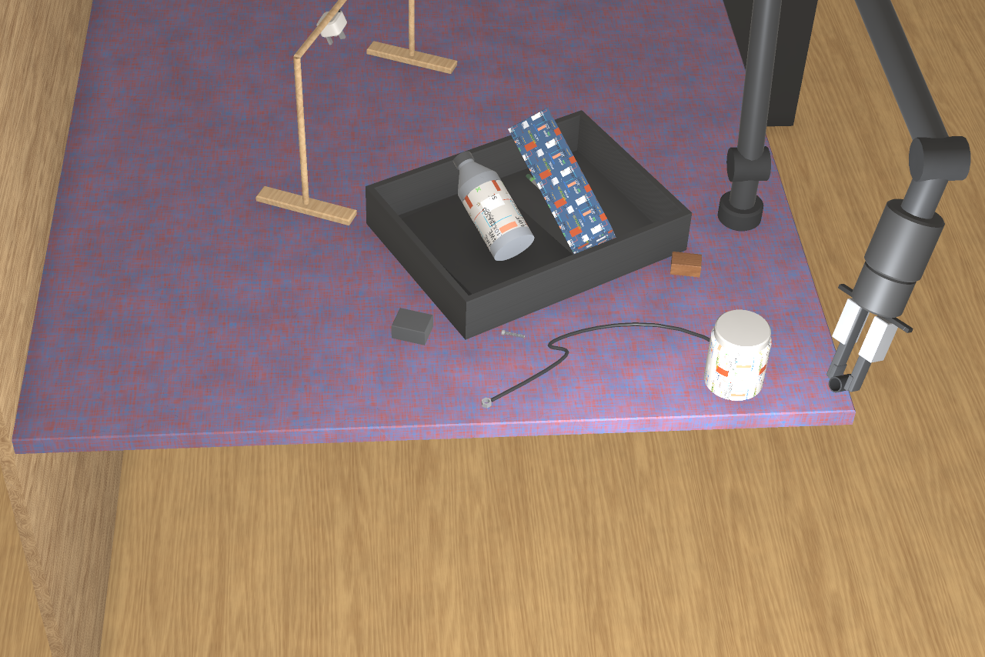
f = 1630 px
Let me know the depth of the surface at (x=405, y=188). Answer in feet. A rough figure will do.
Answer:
8 ft
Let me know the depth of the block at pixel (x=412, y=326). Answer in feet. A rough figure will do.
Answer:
8 ft
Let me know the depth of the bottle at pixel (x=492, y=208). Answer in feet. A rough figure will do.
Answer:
8 ft
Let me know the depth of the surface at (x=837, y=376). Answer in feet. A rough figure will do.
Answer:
7 ft
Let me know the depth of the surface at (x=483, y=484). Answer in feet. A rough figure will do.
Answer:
10 ft
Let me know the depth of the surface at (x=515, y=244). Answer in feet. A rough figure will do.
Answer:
8 ft
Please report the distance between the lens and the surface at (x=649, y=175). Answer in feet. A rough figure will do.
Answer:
8 ft
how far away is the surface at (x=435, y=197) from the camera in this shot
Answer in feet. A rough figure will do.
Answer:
8 ft
